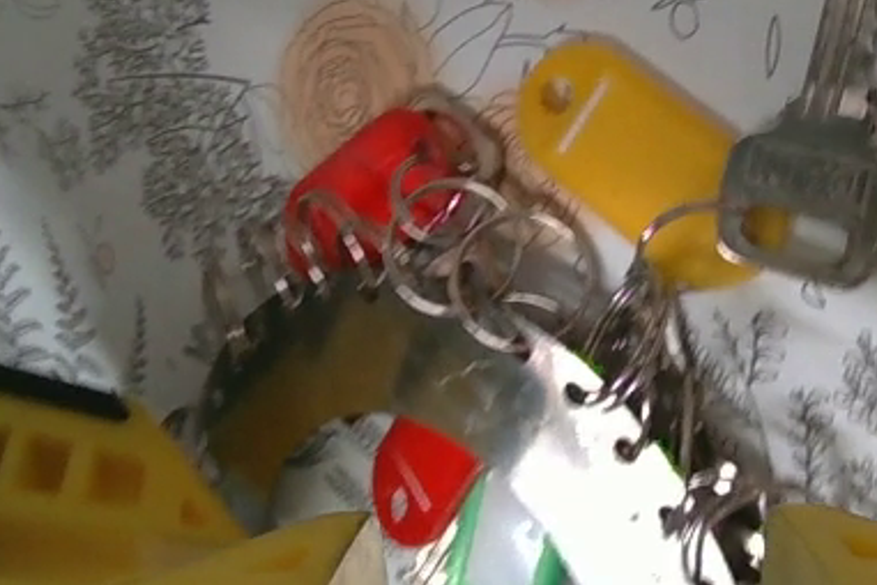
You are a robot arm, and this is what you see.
> If you index the photo as a matrix with rows counted from the top, does the red-tagged key near (x=426, y=473) sit in an earlier row than the silver key near (x=811, y=178)?
No
> Which side of the silver key near (x=811, y=178), left or right from the camera's view, can a gripper come in from sideways with no risk of bumping the yellow tag near (x=606, y=125)?
Right
> Scanning the photo from the right edge inward, does the silver key near (x=811, y=178) show up earlier than the yellow tag near (x=606, y=125)?
Yes
